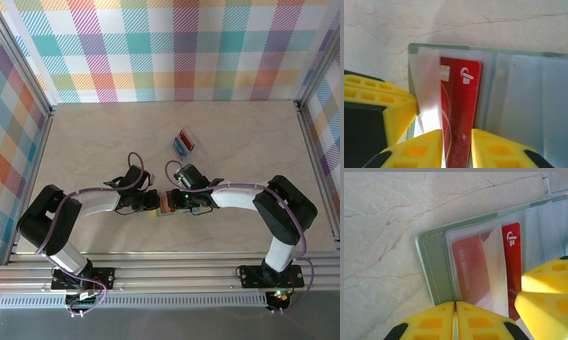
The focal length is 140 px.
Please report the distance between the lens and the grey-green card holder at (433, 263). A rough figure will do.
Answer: 3 in
